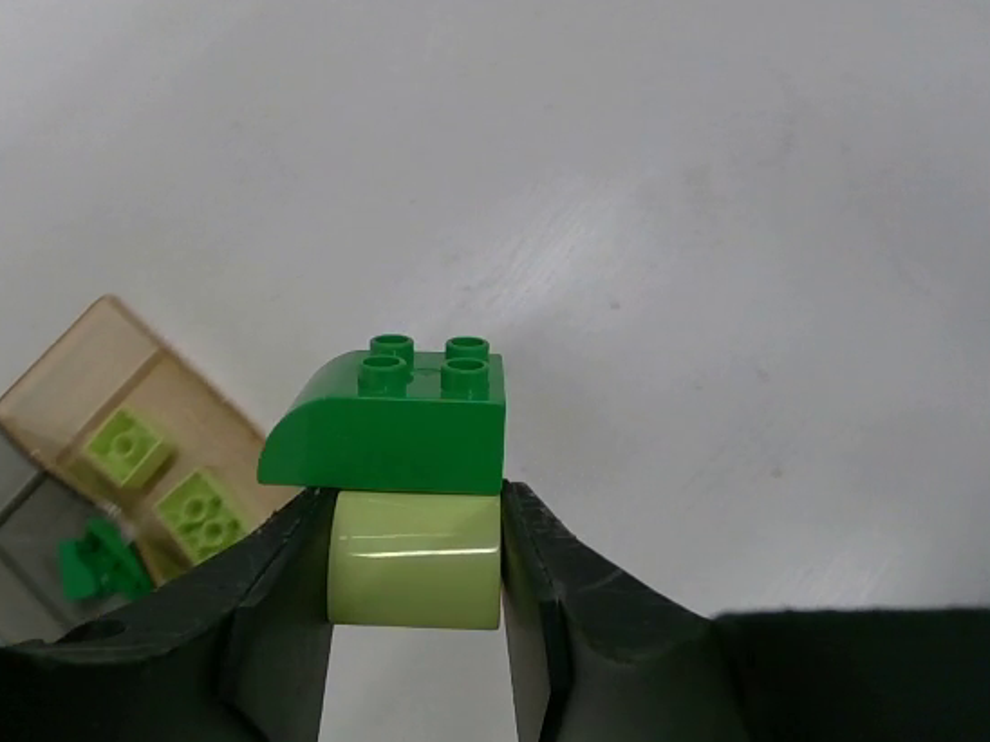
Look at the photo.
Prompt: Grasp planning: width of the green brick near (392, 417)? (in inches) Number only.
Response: 1.6

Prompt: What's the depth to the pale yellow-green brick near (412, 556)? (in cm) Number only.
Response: 12.8

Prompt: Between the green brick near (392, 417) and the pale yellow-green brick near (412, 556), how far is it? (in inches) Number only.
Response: 1.0

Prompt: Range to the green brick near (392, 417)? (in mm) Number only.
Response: 132

